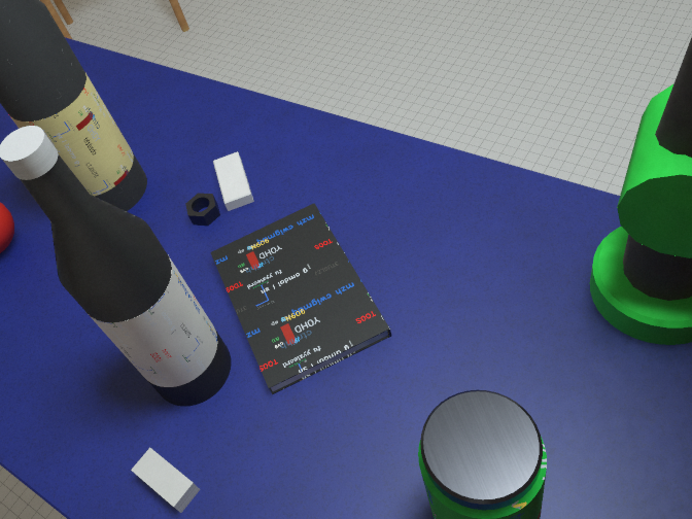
Is the spot at column 514, row 410 at a shallower depth than the block at column 233, row 181? Reply YES or NO.
Answer:
YES
Is the bottle at column 122, row 277 at a shallower depth than the spot at column 82, row 149? Reply YES or NO.
Answer:
YES
Is the jar at column 482, row 458 at a shallower depth than the spot at column 517, row 57? Reply YES or NO.
Answer:
YES
Is the spot at column 653, row 290 at a shallower depth than the spot at column 491, row 487? Reply YES or NO.
Answer:
NO
Is the spot at column 298, row 15 at a shallower depth than the spot at column 191, row 374? Reply YES or NO.
Answer:
NO
